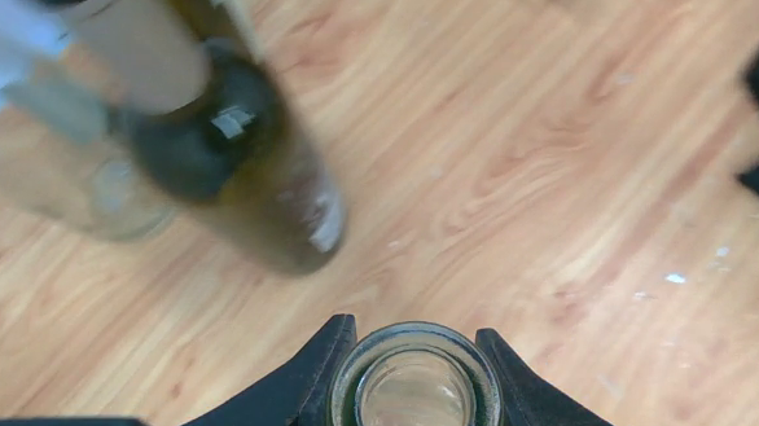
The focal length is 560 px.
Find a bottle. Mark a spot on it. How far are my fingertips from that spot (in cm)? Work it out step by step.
Where the fingertips would meet: at (417, 337), depth ≈ 14.9 cm
Bottle: at (222, 145), depth ≈ 21.8 cm
Ahead = object depth - fingertip depth = 21.8 - 14.9 = 6.9 cm
Right of the fingertips ≈ -7.7 cm
Down from the fingertips ≈ -6.6 cm
Total distance = sqrt(ahead^2 + right^2 + down^2) = sqrt(6.9^2 + (-7.7)^2 + (-6.6)^2) = 12.3 cm
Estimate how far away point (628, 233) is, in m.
0.414
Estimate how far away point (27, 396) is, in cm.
39.7
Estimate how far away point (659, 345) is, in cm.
39.8
